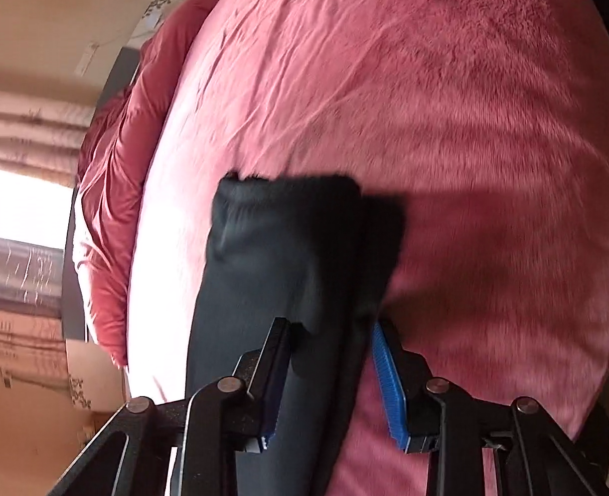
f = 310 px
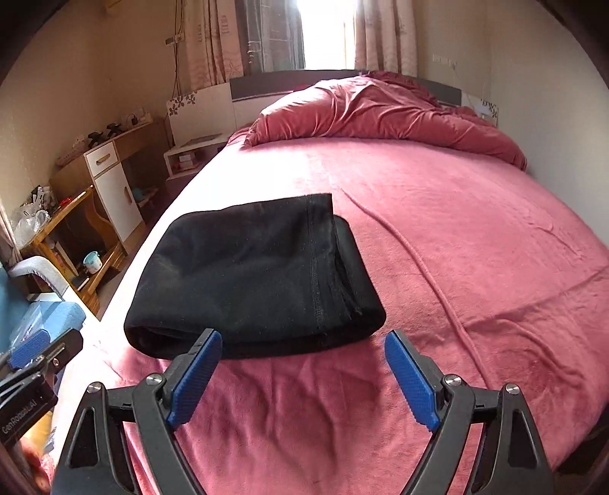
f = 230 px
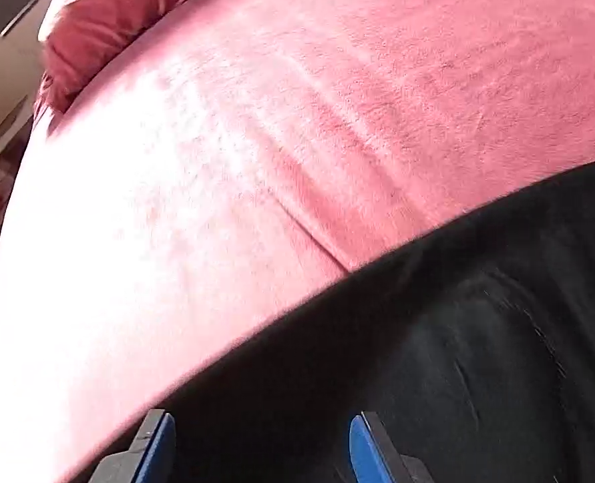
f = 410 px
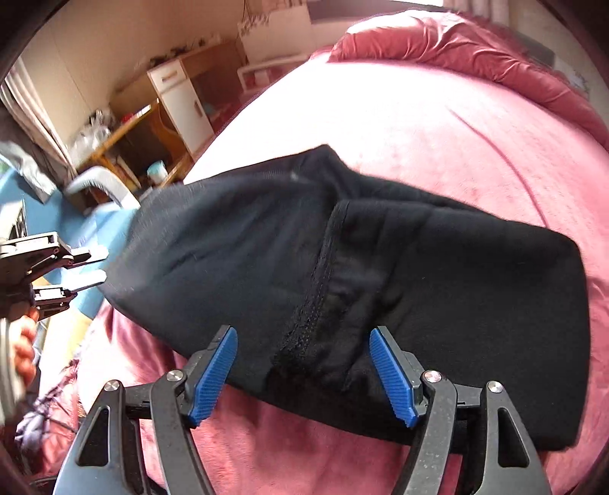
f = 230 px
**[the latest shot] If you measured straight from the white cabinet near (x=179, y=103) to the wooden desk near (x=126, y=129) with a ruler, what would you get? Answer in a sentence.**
As the crow flies, the white cabinet near (x=179, y=103) to the wooden desk near (x=126, y=129) is 41.6 centimeters.

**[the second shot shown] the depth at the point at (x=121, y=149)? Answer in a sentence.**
The depth of the point at (x=121, y=149) is 111.5 centimeters.

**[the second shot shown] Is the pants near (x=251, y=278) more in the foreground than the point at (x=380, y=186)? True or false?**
True

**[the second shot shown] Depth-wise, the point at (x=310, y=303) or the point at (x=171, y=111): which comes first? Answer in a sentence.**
Looking at the point at (x=310, y=303) and the point at (x=171, y=111), the camera sits closer to the point at (x=310, y=303).

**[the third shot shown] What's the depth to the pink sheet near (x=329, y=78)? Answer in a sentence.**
The z-distance from the camera to the pink sheet near (x=329, y=78) is 32.0 centimeters.

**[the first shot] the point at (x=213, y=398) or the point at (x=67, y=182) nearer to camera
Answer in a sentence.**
Of the point at (x=213, y=398) and the point at (x=67, y=182), the shallower in depth is the point at (x=213, y=398).

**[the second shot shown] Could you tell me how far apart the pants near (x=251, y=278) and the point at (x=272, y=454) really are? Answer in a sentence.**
The 3D distance between the pants near (x=251, y=278) and the point at (x=272, y=454) comes to 18.4 centimeters.

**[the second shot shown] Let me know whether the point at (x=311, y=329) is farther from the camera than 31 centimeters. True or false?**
False

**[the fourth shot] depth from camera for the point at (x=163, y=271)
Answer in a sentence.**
Relative to the camera, the point at (x=163, y=271) sits at a depth of 20.0 centimeters.

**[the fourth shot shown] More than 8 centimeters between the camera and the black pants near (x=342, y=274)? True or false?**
True

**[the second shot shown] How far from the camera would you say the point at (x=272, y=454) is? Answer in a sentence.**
From where the picture was taken, the point at (x=272, y=454) is about 16.7 centimeters away.

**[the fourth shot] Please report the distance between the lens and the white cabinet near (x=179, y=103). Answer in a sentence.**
From the lens, the white cabinet near (x=179, y=103) is about 99.8 centimeters away.

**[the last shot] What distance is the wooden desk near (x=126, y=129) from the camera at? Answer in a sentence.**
The depth at the wooden desk near (x=126, y=129) is 74.2 centimeters.

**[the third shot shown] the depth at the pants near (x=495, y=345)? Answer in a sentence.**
From where the picture was taken, the pants near (x=495, y=345) are about 16.4 centimeters away.

